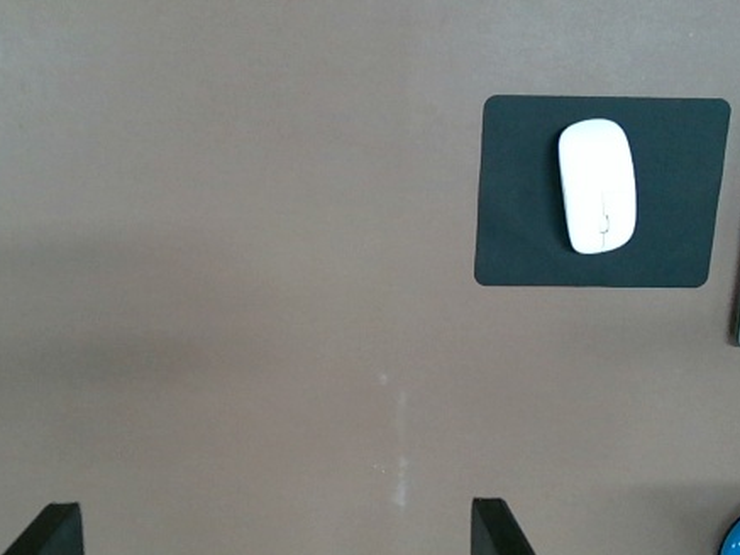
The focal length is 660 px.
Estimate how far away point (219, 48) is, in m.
0.527
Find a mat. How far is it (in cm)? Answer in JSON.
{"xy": [683, 215], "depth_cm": 55.8}
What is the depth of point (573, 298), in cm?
57.3
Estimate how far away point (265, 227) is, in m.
0.558
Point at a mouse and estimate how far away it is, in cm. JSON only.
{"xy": [595, 183], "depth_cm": 53.3}
